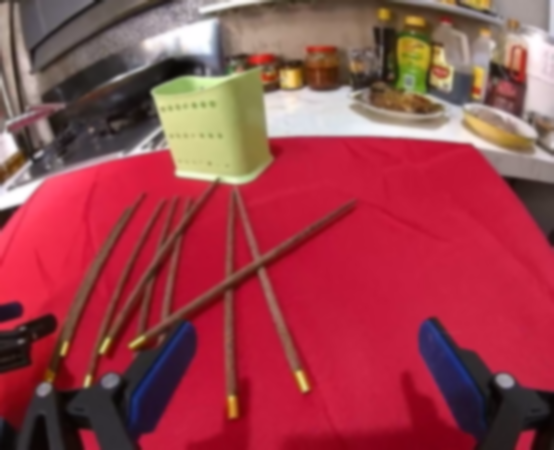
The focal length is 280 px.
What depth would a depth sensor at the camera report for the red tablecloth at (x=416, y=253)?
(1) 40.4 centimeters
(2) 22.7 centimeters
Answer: 2
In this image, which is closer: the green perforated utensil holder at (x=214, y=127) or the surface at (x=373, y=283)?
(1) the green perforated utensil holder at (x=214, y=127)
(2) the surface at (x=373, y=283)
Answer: 2
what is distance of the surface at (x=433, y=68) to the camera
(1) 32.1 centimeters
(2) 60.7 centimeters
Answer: 2
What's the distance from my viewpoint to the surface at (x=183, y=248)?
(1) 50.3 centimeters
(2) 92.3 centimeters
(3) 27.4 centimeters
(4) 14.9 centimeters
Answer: 3
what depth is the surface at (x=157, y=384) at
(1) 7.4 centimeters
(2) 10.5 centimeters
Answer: 1
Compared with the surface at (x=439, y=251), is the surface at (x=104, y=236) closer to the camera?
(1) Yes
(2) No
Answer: 2
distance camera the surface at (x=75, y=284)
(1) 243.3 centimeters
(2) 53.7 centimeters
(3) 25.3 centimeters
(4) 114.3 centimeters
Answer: 3
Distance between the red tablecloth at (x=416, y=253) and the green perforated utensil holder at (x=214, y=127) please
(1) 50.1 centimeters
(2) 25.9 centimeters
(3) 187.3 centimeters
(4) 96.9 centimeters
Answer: 2
